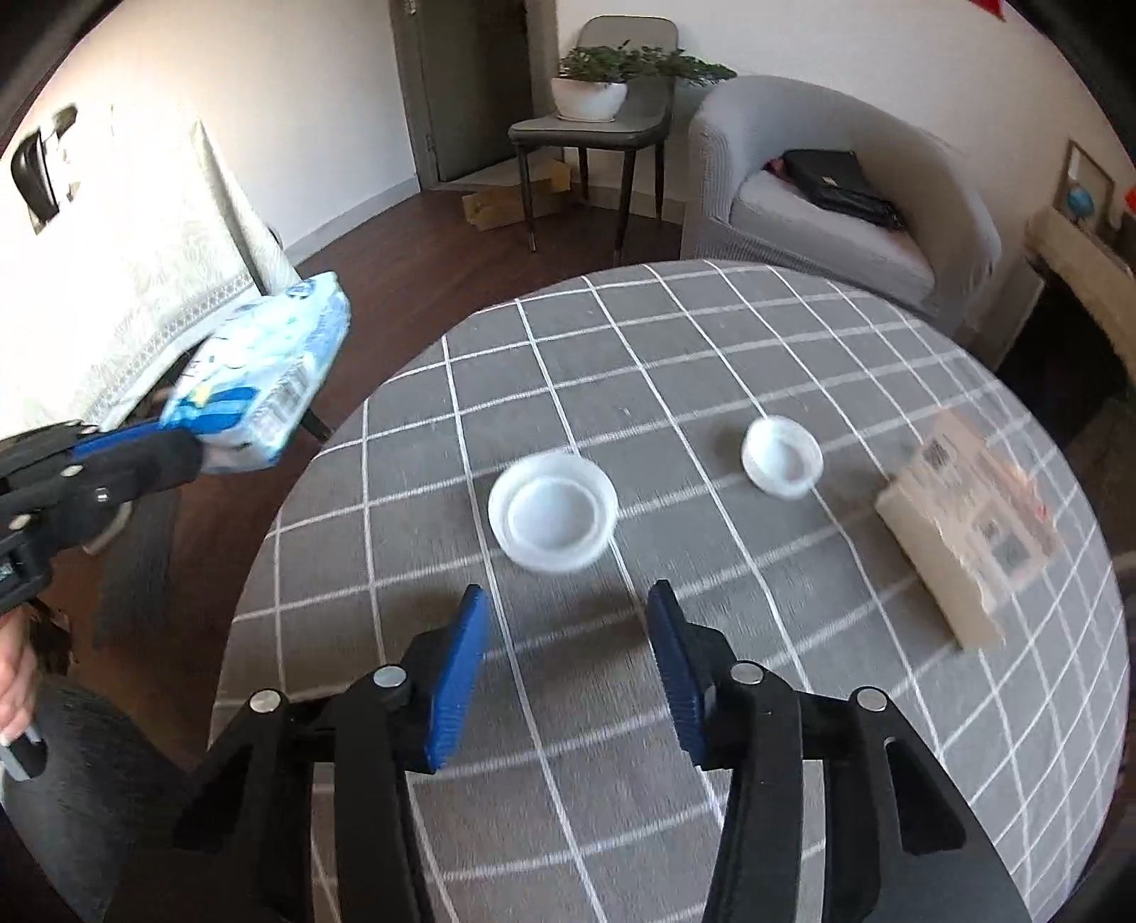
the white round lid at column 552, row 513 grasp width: 4.2 centimeters.
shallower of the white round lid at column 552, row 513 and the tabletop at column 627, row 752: The tabletop.
